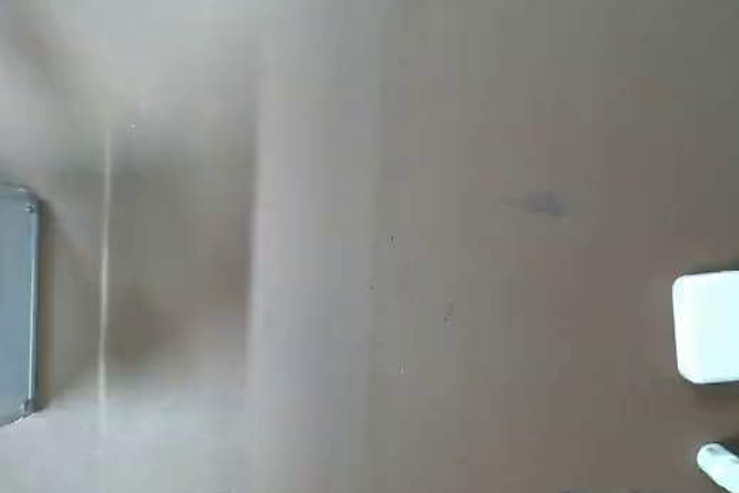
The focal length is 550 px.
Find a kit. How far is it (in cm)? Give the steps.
Pixel: (3, 307)
Edge pixels: (9, 185), (9, 423)
Apparent span = 423 - 185 = 238 px
Physical span: about 24.6 cm
Depth = focal length * physical span / apparent span = 550 * 24.6 / 238 = 56.8 cm
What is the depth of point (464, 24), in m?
0.555
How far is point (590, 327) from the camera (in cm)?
57.4
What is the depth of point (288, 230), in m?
0.579
